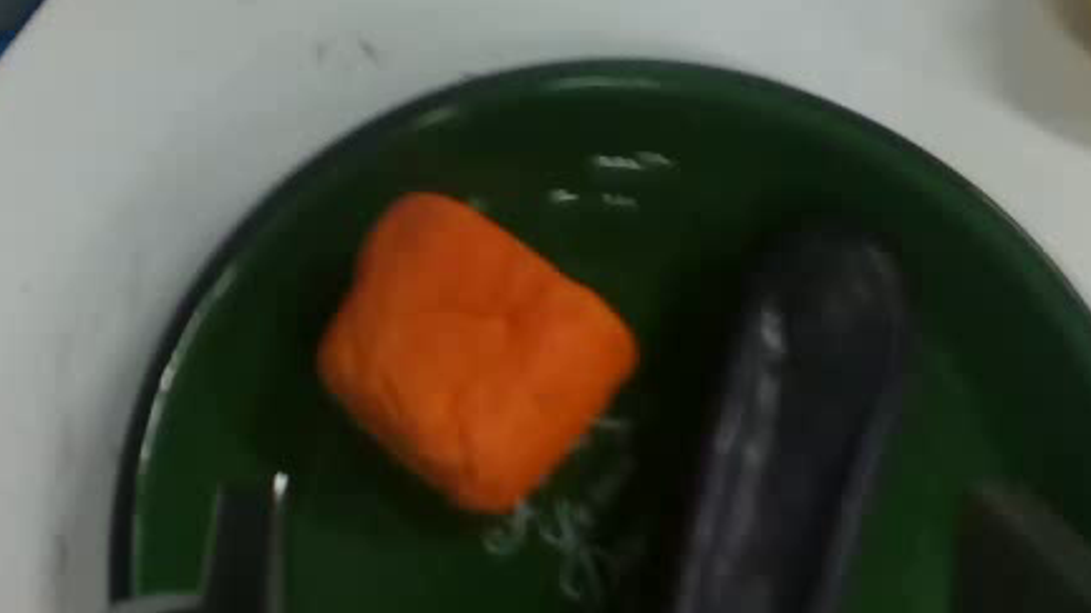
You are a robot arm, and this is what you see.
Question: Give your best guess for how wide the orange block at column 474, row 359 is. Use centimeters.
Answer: ~5.8 cm.

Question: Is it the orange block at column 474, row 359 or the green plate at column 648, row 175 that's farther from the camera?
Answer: The green plate.

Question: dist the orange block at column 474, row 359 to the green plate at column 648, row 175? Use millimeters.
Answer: ~82 mm.

